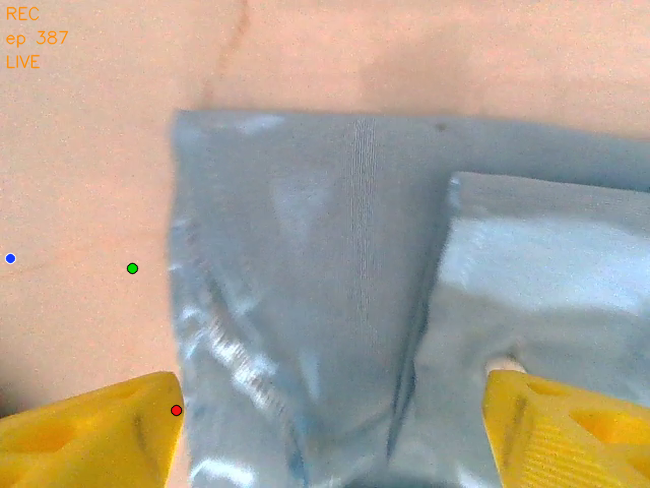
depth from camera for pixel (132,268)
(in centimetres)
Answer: 14.4 cm
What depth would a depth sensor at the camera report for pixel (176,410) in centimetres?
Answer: 9.2 cm
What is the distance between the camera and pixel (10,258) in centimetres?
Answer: 15.4 cm
